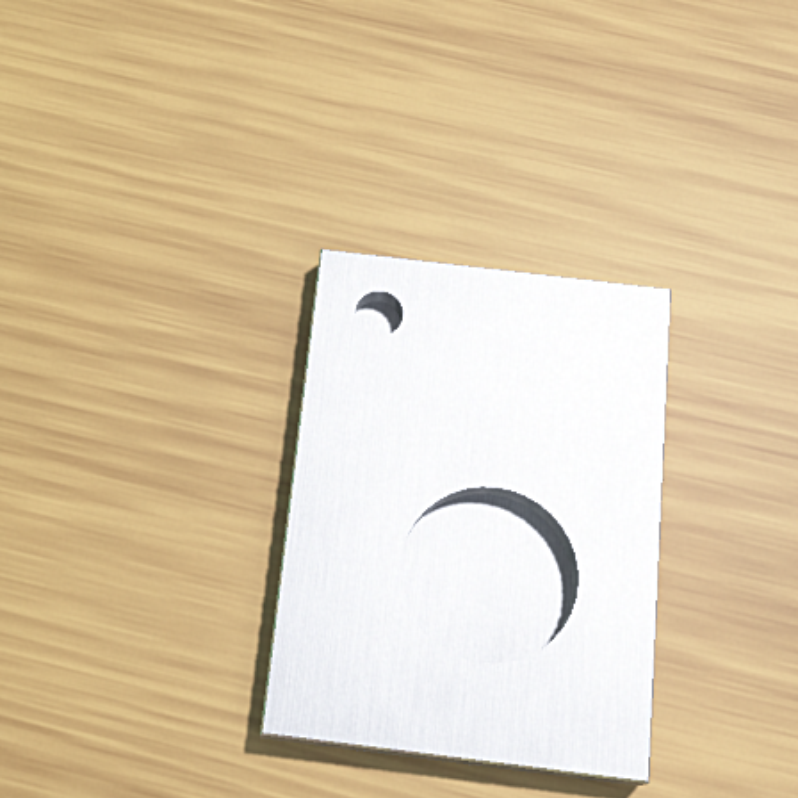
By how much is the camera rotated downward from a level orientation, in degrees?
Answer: 71
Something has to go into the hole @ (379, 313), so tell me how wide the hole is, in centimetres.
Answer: 1
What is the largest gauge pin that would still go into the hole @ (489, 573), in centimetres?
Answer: 4
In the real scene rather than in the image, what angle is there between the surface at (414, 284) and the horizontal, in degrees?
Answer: 0
